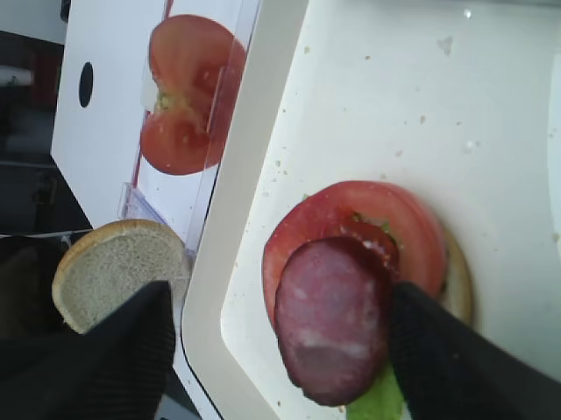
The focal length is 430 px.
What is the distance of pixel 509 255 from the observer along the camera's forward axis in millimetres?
147

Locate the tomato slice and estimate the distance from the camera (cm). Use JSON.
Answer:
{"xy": [386, 227], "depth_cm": 15.8}

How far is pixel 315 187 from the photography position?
0.730ft

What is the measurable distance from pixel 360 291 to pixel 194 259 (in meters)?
0.152

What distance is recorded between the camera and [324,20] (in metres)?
0.222

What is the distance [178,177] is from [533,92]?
26.7 centimetres

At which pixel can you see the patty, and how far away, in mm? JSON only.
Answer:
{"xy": [333, 318], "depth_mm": 147}

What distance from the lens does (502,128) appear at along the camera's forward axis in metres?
0.151

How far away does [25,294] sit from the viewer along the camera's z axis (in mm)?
1318

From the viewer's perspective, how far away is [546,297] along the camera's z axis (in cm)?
13.8

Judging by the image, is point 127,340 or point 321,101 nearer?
point 127,340

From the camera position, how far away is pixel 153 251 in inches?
11.33

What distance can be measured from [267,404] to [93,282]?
0.431 ft

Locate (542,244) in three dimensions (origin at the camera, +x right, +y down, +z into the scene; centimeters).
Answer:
(8.4, 1.6, 14.0)

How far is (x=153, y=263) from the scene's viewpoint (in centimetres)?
29.2

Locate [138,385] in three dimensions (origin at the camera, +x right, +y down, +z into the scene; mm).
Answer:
(-30, 39, 88)

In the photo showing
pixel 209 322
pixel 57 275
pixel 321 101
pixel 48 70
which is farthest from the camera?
pixel 48 70

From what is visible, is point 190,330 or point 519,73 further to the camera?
point 190,330

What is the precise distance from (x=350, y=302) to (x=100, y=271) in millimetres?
189
